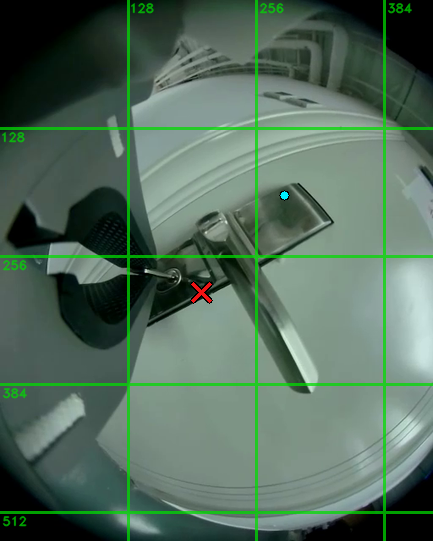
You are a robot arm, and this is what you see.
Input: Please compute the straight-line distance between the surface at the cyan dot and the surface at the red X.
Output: About 14.2 cm apart.
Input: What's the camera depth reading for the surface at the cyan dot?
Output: 12.3 cm or so.
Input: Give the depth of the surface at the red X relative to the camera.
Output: Depth: 13.0 cm.
